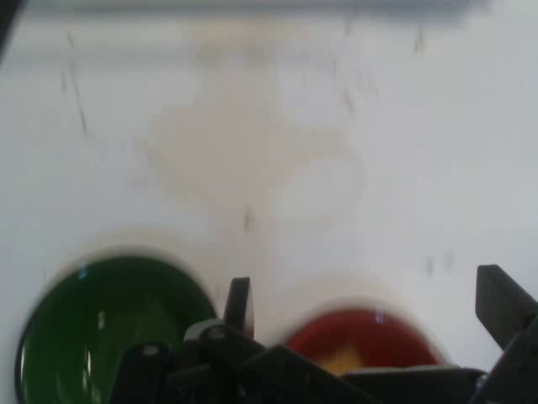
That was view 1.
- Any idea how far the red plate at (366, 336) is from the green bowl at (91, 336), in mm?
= 231
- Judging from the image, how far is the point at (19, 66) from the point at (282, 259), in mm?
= 327
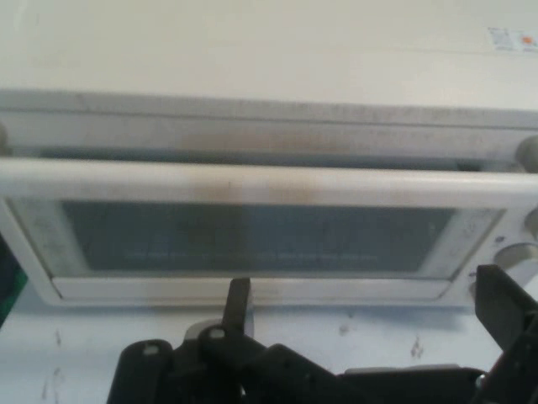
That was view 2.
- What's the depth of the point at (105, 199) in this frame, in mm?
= 298
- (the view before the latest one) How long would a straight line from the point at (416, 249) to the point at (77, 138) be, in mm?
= 336
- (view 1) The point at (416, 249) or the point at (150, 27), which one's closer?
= point at (416, 249)
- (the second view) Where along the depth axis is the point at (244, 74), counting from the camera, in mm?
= 324
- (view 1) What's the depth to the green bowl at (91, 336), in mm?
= 428
